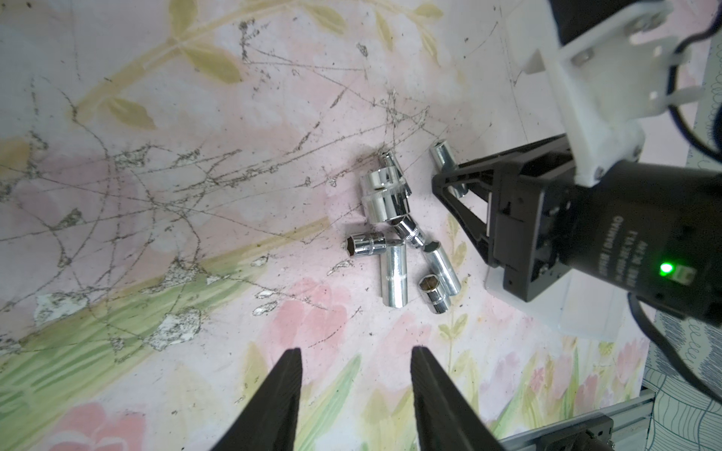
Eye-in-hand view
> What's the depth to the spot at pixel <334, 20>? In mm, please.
Depth: 169mm.
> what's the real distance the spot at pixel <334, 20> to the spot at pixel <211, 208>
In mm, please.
Estimated: 140mm.
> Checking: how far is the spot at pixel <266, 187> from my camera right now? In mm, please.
The spot at pixel <266, 187> sits about 161mm away.
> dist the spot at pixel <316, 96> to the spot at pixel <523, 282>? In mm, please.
Approximately 160mm.
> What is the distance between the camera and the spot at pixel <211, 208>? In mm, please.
I'd say 149mm.
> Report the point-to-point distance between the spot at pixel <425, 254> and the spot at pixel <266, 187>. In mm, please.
Roughly 134mm.
